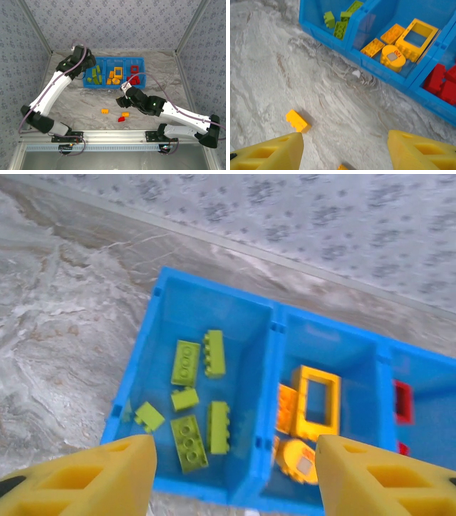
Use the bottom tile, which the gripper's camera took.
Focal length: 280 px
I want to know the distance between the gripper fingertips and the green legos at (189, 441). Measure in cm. Approx. 27.5 cm
